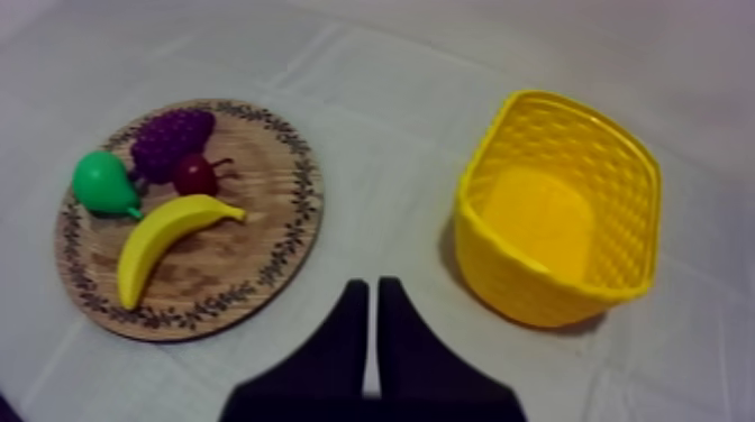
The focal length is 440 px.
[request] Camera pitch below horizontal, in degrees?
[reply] 55
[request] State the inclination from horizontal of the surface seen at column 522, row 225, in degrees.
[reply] 1
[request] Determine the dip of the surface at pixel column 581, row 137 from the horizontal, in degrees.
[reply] 84
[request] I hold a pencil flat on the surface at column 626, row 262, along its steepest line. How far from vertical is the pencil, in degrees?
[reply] 14
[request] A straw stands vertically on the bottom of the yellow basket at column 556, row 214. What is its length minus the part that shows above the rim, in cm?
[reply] 10.5
